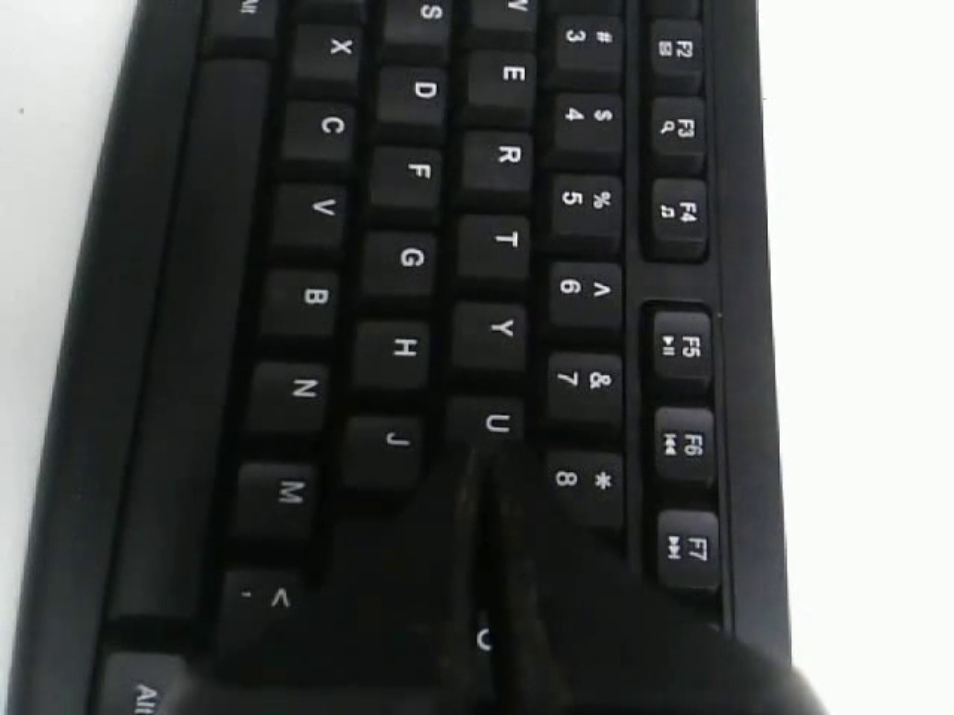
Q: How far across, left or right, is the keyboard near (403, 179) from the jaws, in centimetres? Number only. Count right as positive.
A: -1.6
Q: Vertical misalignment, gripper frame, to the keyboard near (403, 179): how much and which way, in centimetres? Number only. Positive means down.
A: -4.9
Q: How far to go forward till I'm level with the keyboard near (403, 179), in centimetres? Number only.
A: 5.1
